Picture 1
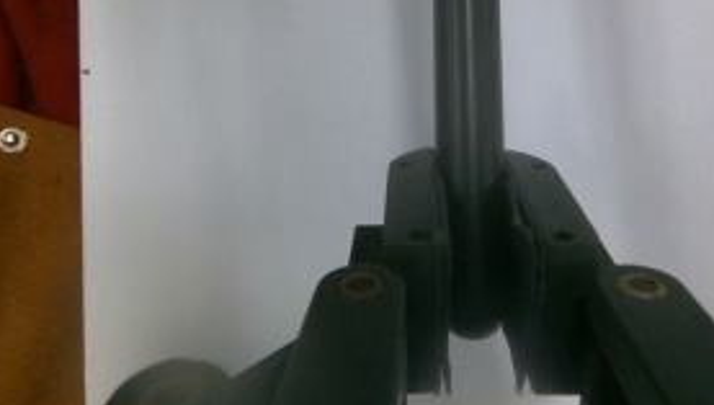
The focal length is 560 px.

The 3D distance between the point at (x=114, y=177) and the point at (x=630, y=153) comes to 15.5 cm.
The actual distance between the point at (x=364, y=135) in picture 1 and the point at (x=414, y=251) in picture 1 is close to 10.1 cm.
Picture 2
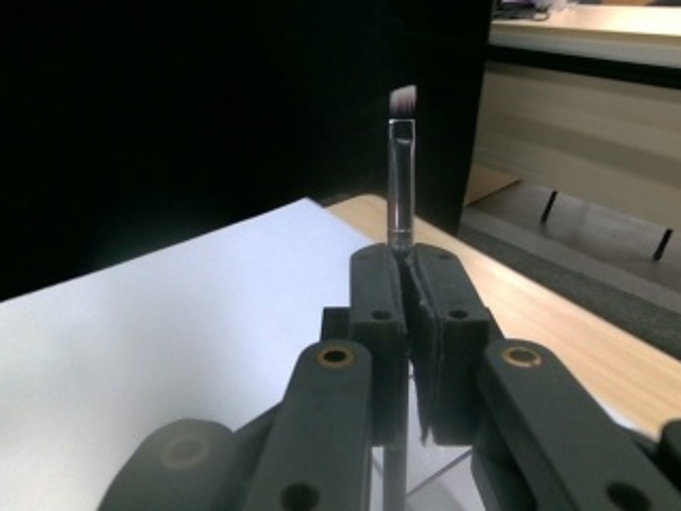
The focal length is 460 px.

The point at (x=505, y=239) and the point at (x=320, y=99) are 107.8 cm apart.
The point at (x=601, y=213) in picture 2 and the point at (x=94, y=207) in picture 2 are 178.4 cm apart.
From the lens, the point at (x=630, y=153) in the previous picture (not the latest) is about 14.9 cm away.
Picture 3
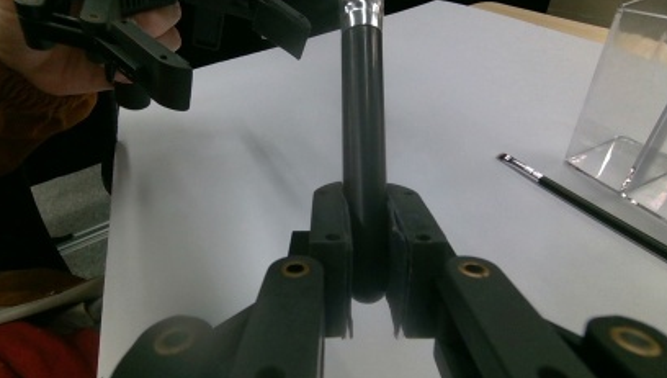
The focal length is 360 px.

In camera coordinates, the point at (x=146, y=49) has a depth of 14.2 cm.
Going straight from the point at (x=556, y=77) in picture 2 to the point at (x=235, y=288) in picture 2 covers 127.8 cm.
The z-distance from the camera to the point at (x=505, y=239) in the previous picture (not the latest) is 172.8 cm.
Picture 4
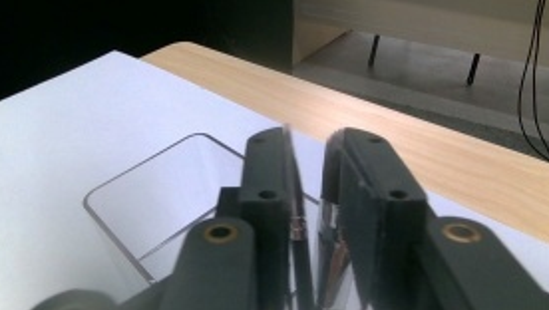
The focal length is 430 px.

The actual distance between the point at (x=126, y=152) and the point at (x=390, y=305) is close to 33.1 cm.
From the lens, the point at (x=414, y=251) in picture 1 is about 7.0 cm away.
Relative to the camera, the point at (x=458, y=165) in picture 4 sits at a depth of 34.1 cm.
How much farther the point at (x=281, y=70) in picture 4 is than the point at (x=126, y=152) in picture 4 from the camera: 100.7 cm.
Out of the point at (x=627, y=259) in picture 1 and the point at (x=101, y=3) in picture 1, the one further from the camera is the point at (x=101, y=3) in picture 1.
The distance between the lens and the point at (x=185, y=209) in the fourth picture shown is 20.8 cm.
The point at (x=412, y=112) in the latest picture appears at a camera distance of 154.7 cm.
